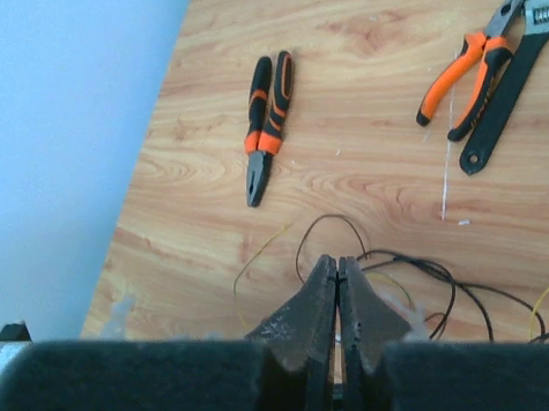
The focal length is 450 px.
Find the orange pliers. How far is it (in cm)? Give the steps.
Pixel: (487, 45)
Opposite edges: (463, 39), (506, 63)
Size in the image = sqrt((506 - 463)^2 + (63 - 39)^2) = 49 px
True size: about 4.4 cm
Depth = focal length * true size / size in the image = 450 * 4.4 / 49 = 40.4 cm
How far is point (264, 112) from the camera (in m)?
0.564
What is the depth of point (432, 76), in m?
0.438
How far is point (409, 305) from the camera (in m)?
0.388
